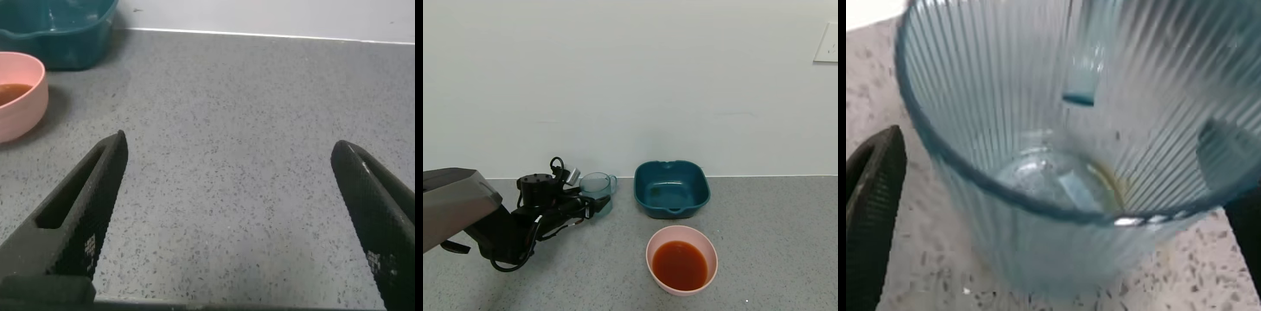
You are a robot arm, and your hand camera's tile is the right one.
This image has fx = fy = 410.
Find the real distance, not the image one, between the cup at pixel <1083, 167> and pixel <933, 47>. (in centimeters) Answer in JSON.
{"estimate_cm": 10.1}
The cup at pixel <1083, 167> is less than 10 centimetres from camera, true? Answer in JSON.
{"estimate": false}
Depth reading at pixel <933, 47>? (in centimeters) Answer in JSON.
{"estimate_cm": 10.1}
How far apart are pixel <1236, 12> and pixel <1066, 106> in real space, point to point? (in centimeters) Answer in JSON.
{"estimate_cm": 7.4}
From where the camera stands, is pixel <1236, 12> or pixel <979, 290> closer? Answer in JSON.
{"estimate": "pixel <1236, 12>"}
